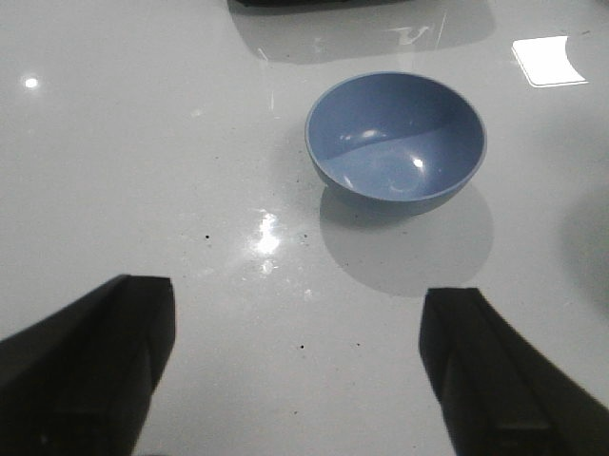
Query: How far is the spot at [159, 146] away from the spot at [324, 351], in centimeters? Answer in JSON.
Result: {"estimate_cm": 24.2}
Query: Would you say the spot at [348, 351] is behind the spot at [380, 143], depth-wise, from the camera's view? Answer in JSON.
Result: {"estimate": false}
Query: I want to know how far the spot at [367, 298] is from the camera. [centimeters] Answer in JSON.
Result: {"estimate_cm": 33.5}
